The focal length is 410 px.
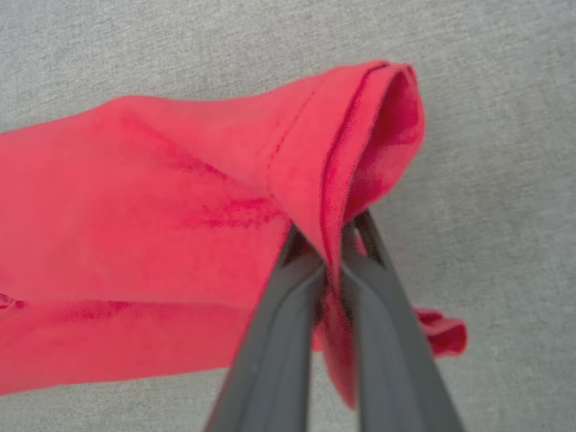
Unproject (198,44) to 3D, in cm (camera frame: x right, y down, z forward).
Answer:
(-4.7, -9.1, 21.2)

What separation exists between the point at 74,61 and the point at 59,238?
102mm

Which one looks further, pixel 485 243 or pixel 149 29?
pixel 149 29

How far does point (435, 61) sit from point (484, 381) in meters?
0.141

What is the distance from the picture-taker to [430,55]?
17.3 cm

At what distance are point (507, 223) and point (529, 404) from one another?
7.6 centimetres

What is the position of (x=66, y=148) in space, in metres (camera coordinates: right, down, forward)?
(-0.119, -0.037, 0.228)

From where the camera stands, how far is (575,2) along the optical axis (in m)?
0.153

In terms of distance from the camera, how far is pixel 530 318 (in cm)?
16.2

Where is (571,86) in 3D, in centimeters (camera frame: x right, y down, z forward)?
(11.8, -5.4, 15.4)

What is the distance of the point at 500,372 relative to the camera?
0.167 meters

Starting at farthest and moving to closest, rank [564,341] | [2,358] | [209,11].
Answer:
[2,358], [209,11], [564,341]

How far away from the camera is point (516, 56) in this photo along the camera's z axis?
0.161 m

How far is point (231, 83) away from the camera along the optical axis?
20.4cm

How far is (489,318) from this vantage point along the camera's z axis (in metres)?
0.167

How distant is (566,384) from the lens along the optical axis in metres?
0.158

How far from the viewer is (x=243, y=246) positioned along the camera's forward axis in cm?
19.3

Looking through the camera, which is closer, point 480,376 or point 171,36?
point 480,376

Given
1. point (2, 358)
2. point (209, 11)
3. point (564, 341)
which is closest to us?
point (564, 341)

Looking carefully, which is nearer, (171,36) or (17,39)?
(171,36)

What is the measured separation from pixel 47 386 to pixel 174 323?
9.3 cm

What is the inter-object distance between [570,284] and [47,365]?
272mm

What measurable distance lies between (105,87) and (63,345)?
14.6 centimetres
